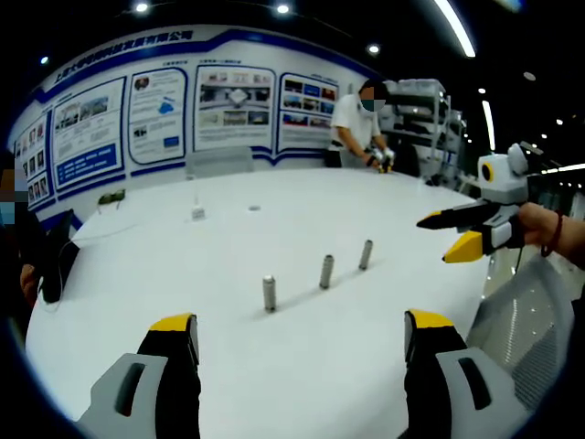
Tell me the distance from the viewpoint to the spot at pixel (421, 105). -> approximately 196.3 centimetres
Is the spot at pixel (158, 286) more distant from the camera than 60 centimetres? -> no
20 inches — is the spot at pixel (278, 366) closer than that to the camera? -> yes
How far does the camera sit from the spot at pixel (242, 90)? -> approximately 176.8 centimetres
